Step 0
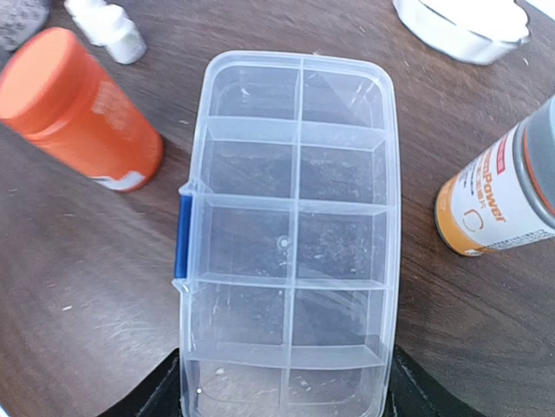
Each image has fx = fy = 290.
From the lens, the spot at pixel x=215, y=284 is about 0.086 m away.
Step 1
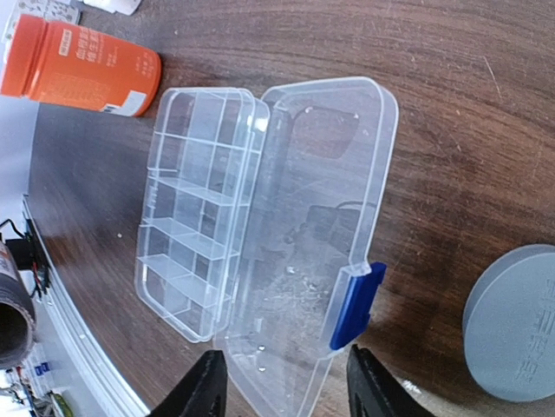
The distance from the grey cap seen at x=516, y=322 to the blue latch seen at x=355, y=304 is 0.051 m.
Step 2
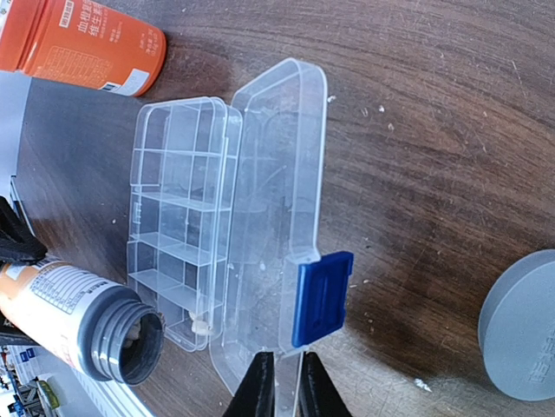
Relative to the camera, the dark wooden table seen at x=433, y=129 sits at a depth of 0.094 m.
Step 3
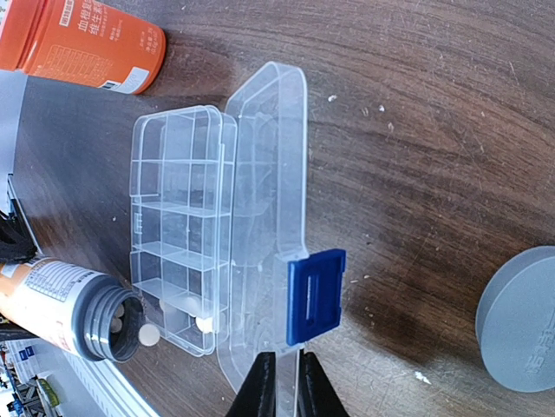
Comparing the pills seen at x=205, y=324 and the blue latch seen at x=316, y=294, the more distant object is the pills.
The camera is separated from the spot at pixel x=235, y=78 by 0.139 m.
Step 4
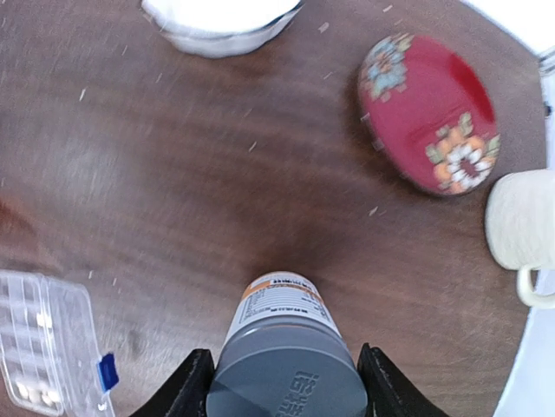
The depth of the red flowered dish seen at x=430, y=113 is 0.238 m.
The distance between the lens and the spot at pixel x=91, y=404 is 0.180 m.
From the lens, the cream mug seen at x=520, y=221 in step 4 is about 0.199 m away.
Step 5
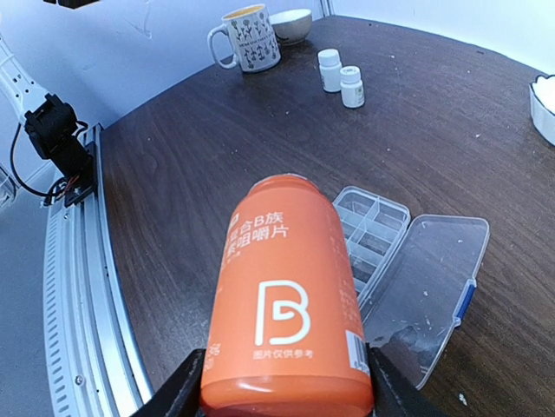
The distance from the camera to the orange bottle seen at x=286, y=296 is 0.078 m.
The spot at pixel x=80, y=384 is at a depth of 0.198 m.
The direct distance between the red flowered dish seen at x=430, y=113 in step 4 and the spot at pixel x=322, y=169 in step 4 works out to 0.121 m.
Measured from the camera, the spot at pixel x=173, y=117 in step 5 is 0.494 m away.
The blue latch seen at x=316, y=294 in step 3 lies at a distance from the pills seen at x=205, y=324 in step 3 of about 0.086 m.
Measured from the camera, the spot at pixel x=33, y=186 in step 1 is 0.450 m away.
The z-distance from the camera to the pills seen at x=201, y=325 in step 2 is 0.135 m.
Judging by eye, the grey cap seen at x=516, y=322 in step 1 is 0.062 m from the camera.
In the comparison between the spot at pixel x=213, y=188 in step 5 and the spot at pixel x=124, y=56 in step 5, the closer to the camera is the spot at pixel x=213, y=188 in step 5.
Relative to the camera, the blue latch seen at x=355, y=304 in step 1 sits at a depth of 0.074 m.
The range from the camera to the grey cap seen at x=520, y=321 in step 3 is 0.067 m.
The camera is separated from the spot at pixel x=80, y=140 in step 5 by 0.592 m.
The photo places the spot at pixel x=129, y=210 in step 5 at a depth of 0.349 m.
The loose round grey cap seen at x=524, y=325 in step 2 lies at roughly 0.063 m from the camera.
